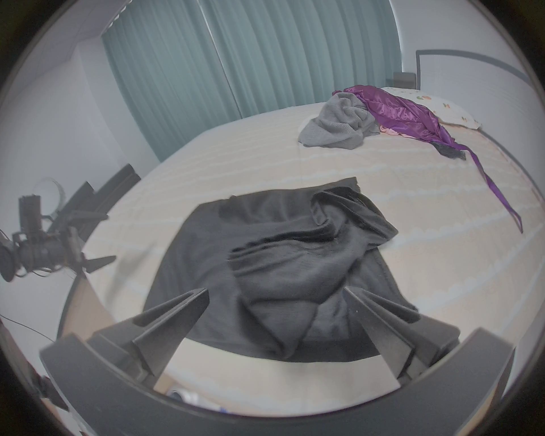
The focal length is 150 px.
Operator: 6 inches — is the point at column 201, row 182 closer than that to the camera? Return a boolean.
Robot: False
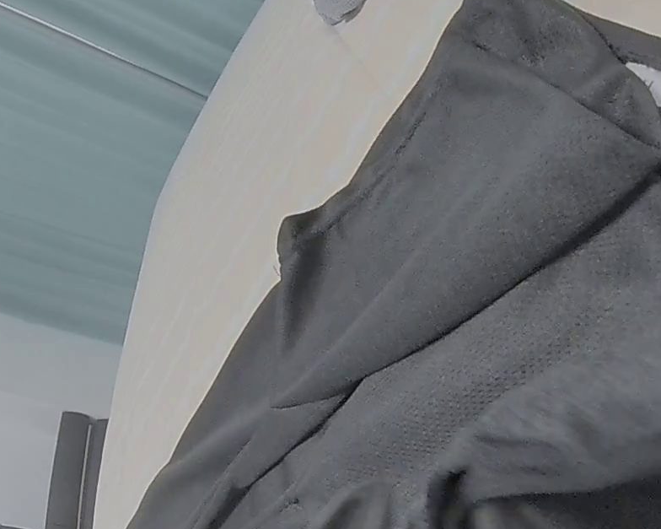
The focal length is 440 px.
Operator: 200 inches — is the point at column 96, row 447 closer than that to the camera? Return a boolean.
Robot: True
